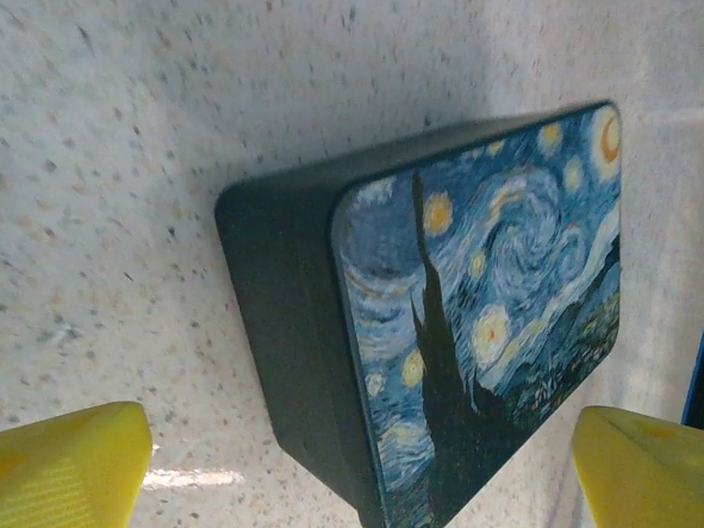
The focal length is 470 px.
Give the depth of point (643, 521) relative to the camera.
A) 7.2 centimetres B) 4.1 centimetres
A)
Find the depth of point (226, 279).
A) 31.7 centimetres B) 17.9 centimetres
B)
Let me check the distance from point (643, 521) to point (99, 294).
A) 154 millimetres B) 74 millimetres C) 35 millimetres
A)
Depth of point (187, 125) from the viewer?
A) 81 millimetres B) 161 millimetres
B)
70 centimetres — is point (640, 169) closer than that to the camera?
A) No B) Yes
B)
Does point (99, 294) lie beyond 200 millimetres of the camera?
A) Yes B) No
B)
